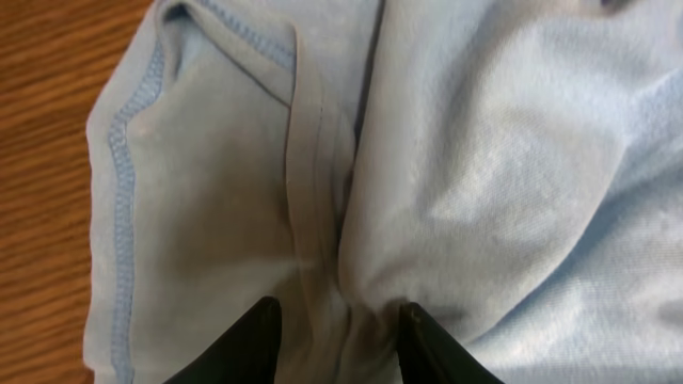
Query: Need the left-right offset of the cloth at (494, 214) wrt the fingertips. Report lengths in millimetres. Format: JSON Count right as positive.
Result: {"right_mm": 47}
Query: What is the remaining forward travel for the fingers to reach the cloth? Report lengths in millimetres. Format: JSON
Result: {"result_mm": 21}
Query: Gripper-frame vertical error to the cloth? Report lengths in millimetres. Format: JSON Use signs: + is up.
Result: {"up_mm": 20}
